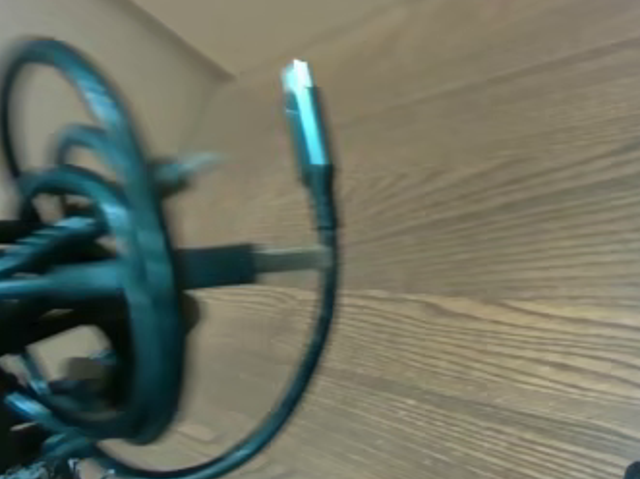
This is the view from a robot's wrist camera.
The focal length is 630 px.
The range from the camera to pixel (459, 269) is 48.0 centimeters.
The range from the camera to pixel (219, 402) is 65.5 centimeters.
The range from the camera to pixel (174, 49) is 112.3 centimeters.
